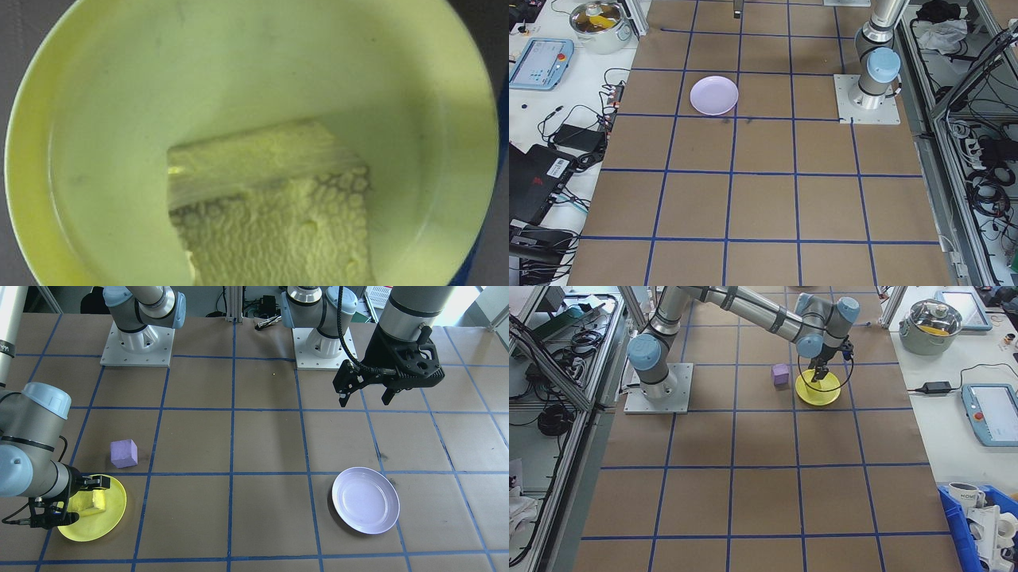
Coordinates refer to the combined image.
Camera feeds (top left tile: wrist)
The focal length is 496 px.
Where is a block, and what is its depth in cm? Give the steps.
Location: (278, 260)
Edges: (188, 259), (366, 225)
Apparent size = √((366 - 188)² + (259 - 225)²) = 181 px
Actual size ≈ 5.5 cm
Distance from the camera = focal length · actual size / apparent size = 496 · 5.5 / 181 = 15.1 cm
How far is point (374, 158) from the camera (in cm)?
20.1
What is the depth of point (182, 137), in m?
0.195
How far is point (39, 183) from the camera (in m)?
0.193
